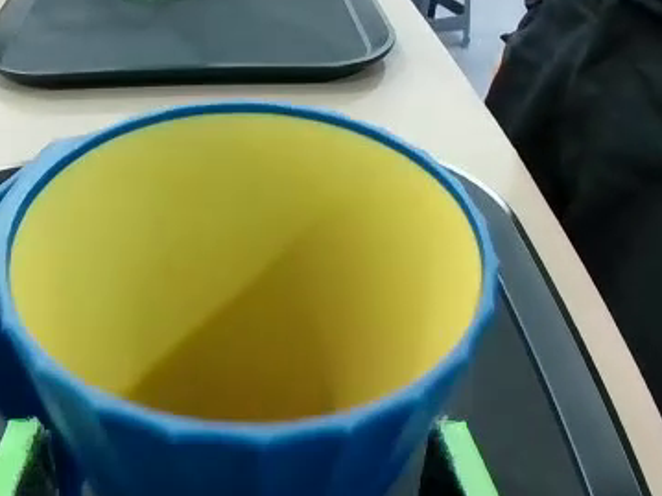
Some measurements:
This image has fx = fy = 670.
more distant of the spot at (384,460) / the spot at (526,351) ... The spot at (526,351)
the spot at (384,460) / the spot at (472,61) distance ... 2.516 m
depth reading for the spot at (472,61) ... 2.445 m
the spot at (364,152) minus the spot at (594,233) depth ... -0.244 m
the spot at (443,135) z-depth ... 0.354 m
